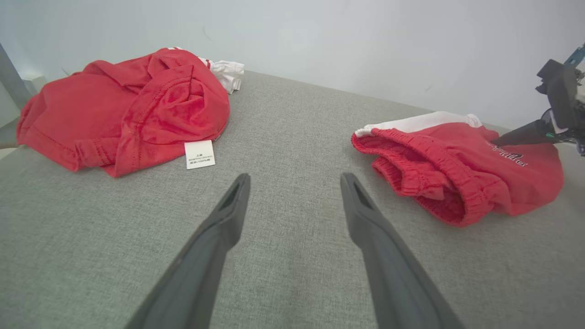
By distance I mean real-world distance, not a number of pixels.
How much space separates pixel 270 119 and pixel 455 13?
495 millimetres

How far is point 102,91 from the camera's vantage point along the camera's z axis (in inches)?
8.14

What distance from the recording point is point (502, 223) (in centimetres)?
21.5

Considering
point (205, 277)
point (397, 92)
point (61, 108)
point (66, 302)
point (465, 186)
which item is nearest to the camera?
point (205, 277)

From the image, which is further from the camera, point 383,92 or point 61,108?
point 383,92

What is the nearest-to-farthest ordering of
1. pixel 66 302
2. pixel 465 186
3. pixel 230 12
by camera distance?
pixel 66 302 → pixel 465 186 → pixel 230 12

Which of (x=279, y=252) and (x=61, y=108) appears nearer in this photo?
(x=279, y=252)

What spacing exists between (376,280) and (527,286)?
0.21 metres

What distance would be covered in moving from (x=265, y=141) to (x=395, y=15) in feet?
1.49

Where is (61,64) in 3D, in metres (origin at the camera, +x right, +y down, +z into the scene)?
(-0.705, -0.337, 0.622)

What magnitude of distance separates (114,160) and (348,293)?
0.23 m

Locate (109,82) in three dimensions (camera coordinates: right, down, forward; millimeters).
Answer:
(-185, -93, 213)

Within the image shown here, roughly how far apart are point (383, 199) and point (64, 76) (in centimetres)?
97.0

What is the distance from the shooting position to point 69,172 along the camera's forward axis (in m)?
0.19

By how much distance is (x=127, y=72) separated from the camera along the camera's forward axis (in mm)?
216

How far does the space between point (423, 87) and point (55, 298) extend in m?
0.71

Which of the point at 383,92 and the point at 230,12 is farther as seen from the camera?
the point at 383,92

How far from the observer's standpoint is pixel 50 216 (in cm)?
16.5

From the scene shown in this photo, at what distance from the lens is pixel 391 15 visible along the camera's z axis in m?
0.47

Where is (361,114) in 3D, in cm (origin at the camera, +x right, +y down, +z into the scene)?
(10.3, -9.1, 33.2)

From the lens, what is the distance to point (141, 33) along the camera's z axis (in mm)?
547

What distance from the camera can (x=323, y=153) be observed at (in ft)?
0.81

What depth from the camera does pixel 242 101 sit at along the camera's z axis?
0.31 meters
